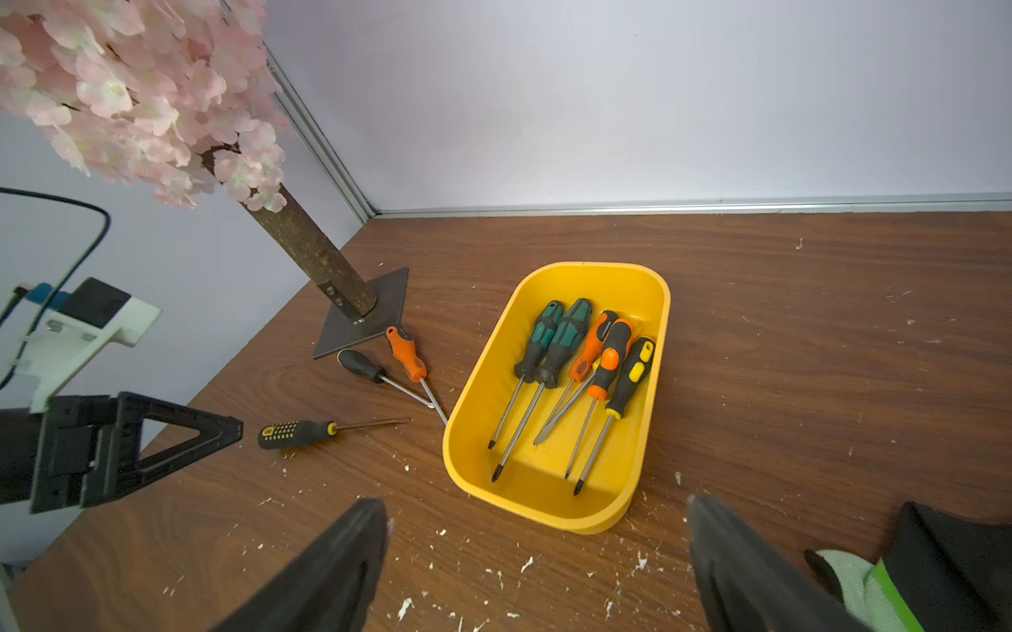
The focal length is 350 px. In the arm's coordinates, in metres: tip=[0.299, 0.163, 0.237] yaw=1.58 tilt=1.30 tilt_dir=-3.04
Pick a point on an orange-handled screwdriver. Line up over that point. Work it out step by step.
Orange-handled screwdriver: at (402, 345)
Spot straight below the gripper: below the image
Error right in the image: about -0.237 m
Error up in the image: about 0.288 m
Image right, in the arm's axes = (cos(yaw), sin(yaw)) = (cos(1.58), sin(1.58)) = (-0.009, 1.000)
Image up, in the arm's axes = (-sin(yaw), cos(yaw)) = (-1.000, -0.009)
Move = error right * image right + error up * image up = -0.237 * (-0.009, 1.000) + 0.288 * (-1.000, -0.009) = (-0.286, -0.240) m
New position = tip + move = (0.299, 0.163) + (-0.286, -0.240) = (0.013, -0.077) m
Length of the move = sqrt((-0.286)^2 + (-0.240)^2) = 0.373 m
Lined up before moving (within 0.02 m)? 0.373 >= 0.02, so no
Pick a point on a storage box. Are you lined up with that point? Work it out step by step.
Storage box: at (623, 288)
Spot straight below the gripper: below the image
Error right in the image: about 0.053 m
Error up in the image: about 0.269 m
Image right, in the arm's axes = (cos(yaw), sin(yaw)) = (cos(1.58), sin(1.58)) = (-0.009, 1.000)
Image up, in the arm's axes = (-sin(yaw), cos(yaw)) = (-1.000, -0.009)
Move = error right * image right + error up * image up = 0.053 * (-0.009, 1.000) + 0.269 * (-1.000, -0.009) = (-0.269, 0.051) m
New position = tip + move = (0.299, 0.163) + (-0.269, 0.051) = (0.030, 0.214) m
Length of the move = sqrt((-0.269)^2 + 0.051^2) = 0.274 m
Lined up (within 0.02 m)? 0.274 >= 0.02, so no
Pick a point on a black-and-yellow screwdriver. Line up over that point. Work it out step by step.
Black-and-yellow screwdriver: at (638, 365)
Spot straight below the gripper: below the image
Error right in the image: about 0.049 m
Error up in the image: about 0.191 m
Image right, in the arm's axes = (cos(yaw), sin(yaw)) = (cos(1.58), sin(1.58)) = (-0.009, 1.000)
Image up, in the arm's axes = (-sin(yaw), cos(yaw)) = (-1.000, -0.009)
Move = error right * image right + error up * image up = 0.049 * (-0.009, 1.000) + 0.191 * (-1.000, -0.009) = (-0.191, 0.047) m
New position = tip + move = (0.299, 0.163) + (-0.191, 0.047) = (0.108, 0.210) m
Length of the move = sqrt((-0.191)^2 + 0.047^2) = 0.197 m
Lined up before moving (within 0.02 m)? 0.197 >= 0.02, so no
